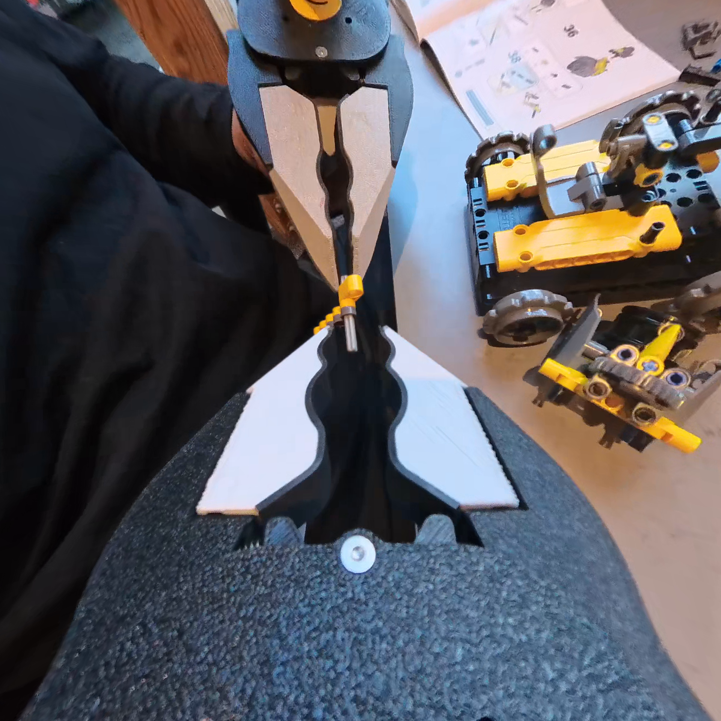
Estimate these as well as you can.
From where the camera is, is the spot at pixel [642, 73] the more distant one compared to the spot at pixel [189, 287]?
Yep.
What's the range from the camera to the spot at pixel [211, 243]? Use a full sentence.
The spot at pixel [211, 243] sits 200 millimetres from the camera.
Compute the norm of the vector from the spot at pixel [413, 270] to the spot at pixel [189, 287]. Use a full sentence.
distance from the spot at pixel [413, 270] to the spot at pixel [189, 287] is roughly 139 millimetres
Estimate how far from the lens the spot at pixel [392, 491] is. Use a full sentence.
From where the picture was taken, the spot at pixel [392, 491] is about 78 millimetres away.
